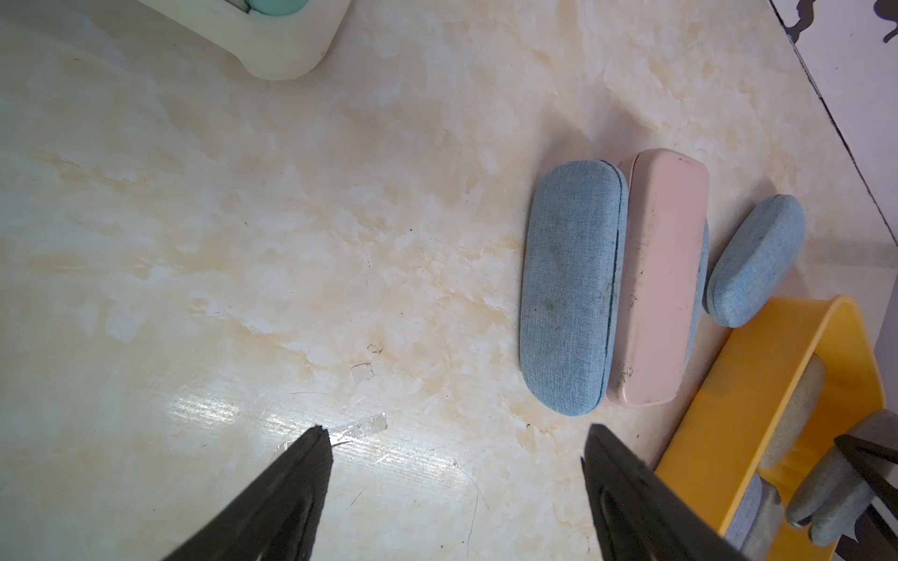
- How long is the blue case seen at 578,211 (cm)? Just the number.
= 15.1
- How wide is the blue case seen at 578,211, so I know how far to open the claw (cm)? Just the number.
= 6.0
